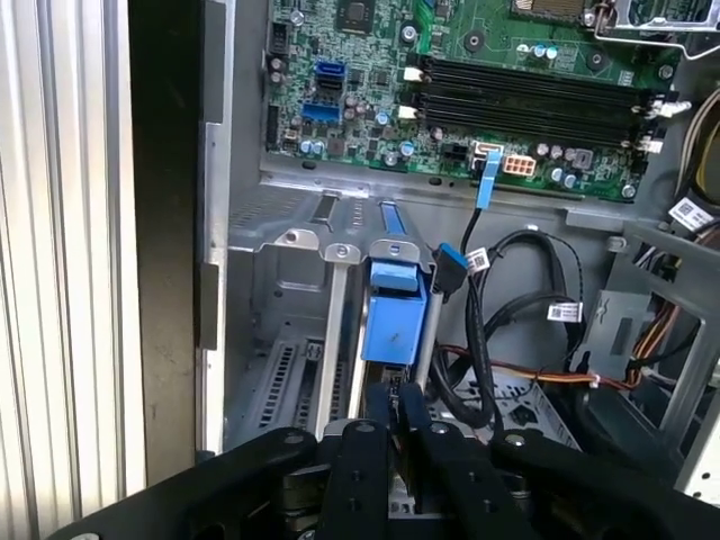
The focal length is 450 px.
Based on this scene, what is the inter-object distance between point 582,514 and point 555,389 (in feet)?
0.841

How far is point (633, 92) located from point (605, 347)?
0.524 feet

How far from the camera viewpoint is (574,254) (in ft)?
1.055

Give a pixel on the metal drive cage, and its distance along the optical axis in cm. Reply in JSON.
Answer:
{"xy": [296, 293], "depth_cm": 33.5}

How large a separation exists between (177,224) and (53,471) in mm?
395

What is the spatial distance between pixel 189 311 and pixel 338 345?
5.8 cm

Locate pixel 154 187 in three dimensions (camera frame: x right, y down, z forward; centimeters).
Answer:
(-6.3, -2.7, 13.6)

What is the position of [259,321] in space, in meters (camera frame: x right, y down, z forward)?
(-0.077, 0.035, 0.338)

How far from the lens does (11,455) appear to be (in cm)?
39.6

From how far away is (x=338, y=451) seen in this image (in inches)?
4.19

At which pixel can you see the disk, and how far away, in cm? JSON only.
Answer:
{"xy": [395, 314], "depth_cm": 16.8}

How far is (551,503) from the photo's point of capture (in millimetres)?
97

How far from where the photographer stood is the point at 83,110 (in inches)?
11.79

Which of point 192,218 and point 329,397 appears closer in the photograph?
point 192,218

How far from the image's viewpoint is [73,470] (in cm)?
40.0

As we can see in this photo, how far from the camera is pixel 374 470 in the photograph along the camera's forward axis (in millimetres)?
91

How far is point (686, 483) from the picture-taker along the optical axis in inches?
7.47

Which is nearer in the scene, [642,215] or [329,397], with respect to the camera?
[329,397]

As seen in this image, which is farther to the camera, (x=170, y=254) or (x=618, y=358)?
(x=618, y=358)
